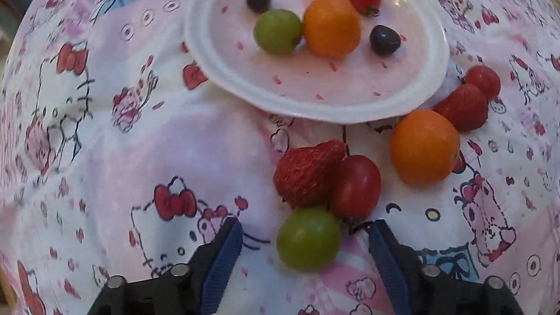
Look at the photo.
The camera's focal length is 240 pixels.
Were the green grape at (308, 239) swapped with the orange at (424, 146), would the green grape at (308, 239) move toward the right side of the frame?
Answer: yes
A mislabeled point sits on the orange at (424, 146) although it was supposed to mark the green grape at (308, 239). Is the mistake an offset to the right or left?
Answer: right
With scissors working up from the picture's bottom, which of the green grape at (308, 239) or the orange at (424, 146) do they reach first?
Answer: the green grape
